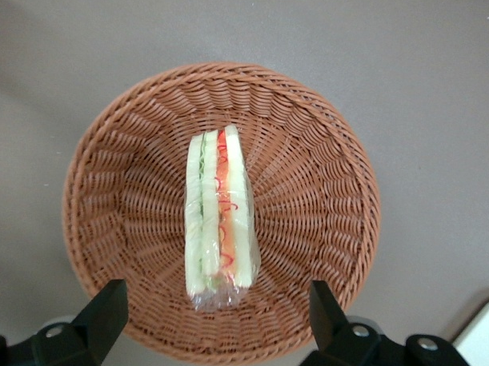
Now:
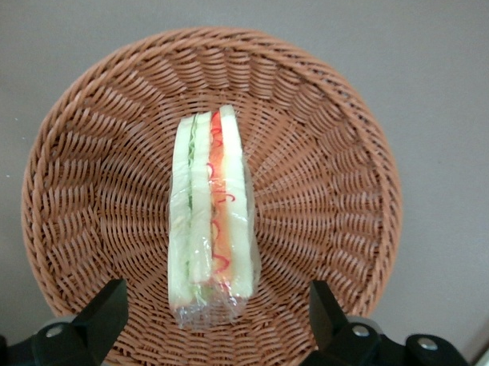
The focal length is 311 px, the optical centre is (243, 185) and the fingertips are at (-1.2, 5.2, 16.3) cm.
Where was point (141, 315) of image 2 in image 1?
[160, 301]
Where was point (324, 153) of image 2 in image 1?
[316, 162]
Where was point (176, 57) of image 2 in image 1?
[187, 87]
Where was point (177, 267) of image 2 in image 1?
[192, 263]
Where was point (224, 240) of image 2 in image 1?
[229, 242]
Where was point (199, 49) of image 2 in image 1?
[207, 80]
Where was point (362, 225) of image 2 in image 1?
[348, 225]
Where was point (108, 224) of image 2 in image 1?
[131, 225]
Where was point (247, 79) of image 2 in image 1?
[248, 101]
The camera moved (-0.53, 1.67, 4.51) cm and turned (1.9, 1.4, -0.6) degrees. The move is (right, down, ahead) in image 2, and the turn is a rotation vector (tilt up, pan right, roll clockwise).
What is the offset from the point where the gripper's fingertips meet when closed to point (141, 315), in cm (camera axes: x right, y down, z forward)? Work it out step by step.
Same point in image 1: (160, 301)
Lens distortion: small
Without the rotation = (160, 301) rotated by (-1.9, -1.4, 0.6) degrees = (149, 313)
Shift in x = 149 − 141 = 8 px, too small to triangulate
Depth by eye ≈ 28.5 cm
Right of the camera ≈ -9.5 cm
Down from the camera ≈ 12.0 cm
From the fingertips = (right, down, depth) − fingertips = (-9.5, 12.0, 28.5) − (-1.2, 5.2, 16.3) = (-8.3, 6.8, 12.2) cm
Between the fingers? no
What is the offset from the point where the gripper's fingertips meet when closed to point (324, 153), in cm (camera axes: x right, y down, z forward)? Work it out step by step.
Same point in image 1: (316, 162)
Lens distortion: small
Without the rotation = (316, 162) rotated by (-1.9, -1.4, 0.6) degrees = (308, 173)
Shift in y = 173 − 153 = 20 px
Pixels from centre = 173 − 185 = -12 px
Depth = (focal length × move down − pixels from centre × move ahead) ÷ shift = (311 × 1.67 − (-12) × 4.51) ÷ 20 = (519.37 − (-54.12)) ÷ 20 = 573.49 ÷ 20 = 28.7 cm
Right of the camera = (x − centre x) × depth ÷ focal length = (324 − 243) × 28.7 ÷ 311 = 7.5 cm
Down from the camera = (y − centre y) × depth ÷ focal length = (153 − 185) × 28.7 ÷ 311 = -3.0 cm
From the fingertips = (right, down, depth) − fingertips = (7.5, -3.0, 28.7) − (-1.2, 5.2, 16.3) = (8.7, -8.2, 12.4) cm
Between the fingers? no
